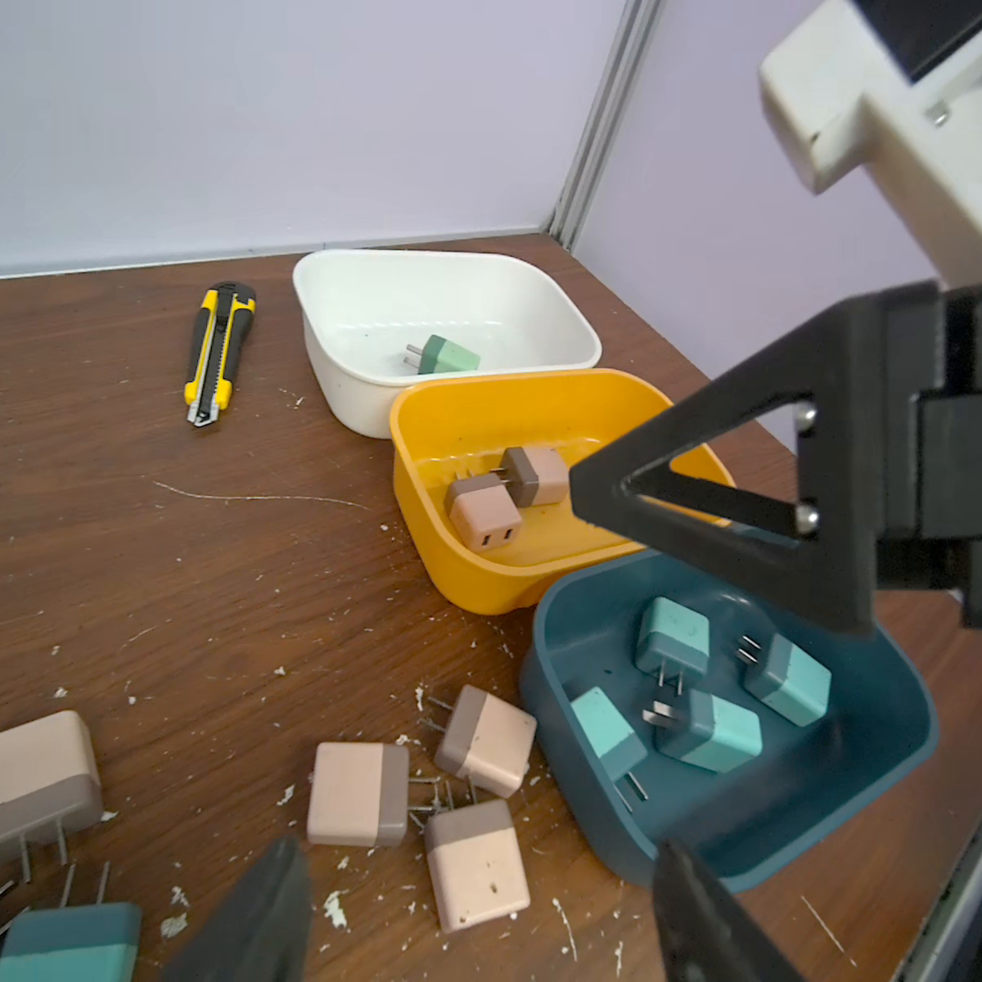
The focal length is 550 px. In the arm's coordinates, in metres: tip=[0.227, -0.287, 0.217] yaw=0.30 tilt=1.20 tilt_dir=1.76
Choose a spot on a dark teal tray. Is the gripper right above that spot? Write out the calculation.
Dark teal tray: pixel (751, 816)
Where the gripper would land: (354, 969)
Gap right in the picture ≈ 0.219 m
Gap up in the picture ≈ 0.071 m
Picture right, in the arm's axes = (cos(yaw), sin(yaw)) = (cos(0.30), sin(0.30)) = (0.955, 0.296)
Picture up, in the arm's axes = (-sin(yaw), cos(yaw)) = (-0.296, 0.955)
Move = gap right · picture right + gap up · picture up = 0.219 · (0.955, 0.296) + 0.071 · (-0.296, 0.955) = (0.188, 0.133) m
Goal = tip + move = (0.227, -0.287) + (0.188, 0.133) = (0.415, -0.154) m
Distance to move = √(0.188² + 0.133²) = 0.230 m
Lined up (within 0.02 m)? 0.230 ≥ 0.02, so no
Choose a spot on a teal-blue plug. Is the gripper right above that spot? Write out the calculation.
Teal-blue plug: pixel (784, 677)
Where the gripper would land: (354, 969)
Gap right in the picture ≈ 0.256 m
Gap up in the picture ≈ 0.146 m
Picture right, in the arm's axes = (cos(yaw), sin(yaw)) = (cos(0.30), sin(0.30)) = (0.955, 0.296)
Picture up, in the arm's axes = (-sin(yaw), cos(yaw)) = (-0.296, 0.955)
Move = gap right · picture right + gap up · picture up = 0.256 · (0.955, 0.296) + 0.146 · (-0.296, 0.955) = (0.201, 0.215) m
Goal = tip + move = (0.227, -0.287) + (0.201, 0.215) = (0.428, -0.072) m
Distance to move = √(0.201² + 0.215²) = 0.294 m
Lined up (within 0.02 m)? 0.294 ≥ 0.02, so no
